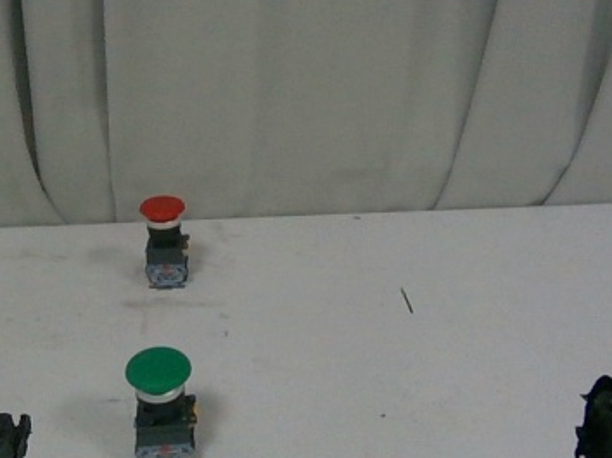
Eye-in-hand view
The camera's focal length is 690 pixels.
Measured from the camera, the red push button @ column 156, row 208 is 574 millimeters away.
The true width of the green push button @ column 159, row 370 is 36 millimeters.
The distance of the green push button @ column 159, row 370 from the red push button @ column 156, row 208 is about 204 millimeters.
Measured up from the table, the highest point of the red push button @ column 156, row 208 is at 79 millimeters.
